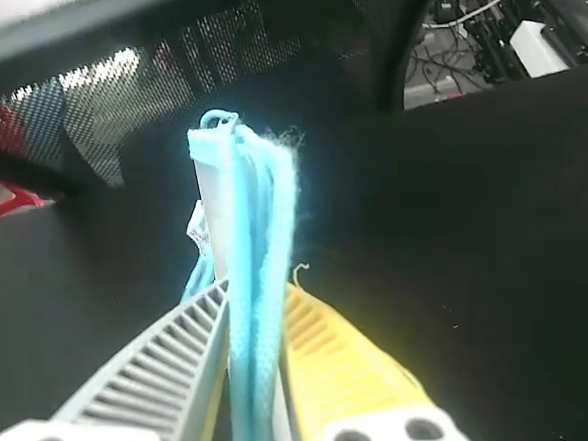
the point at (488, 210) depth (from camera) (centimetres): 36.6
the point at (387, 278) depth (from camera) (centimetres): 35.4
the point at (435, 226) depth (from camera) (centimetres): 36.9
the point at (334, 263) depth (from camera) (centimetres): 37.4
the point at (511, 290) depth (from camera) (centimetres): 32.5
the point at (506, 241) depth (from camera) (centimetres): 34.7
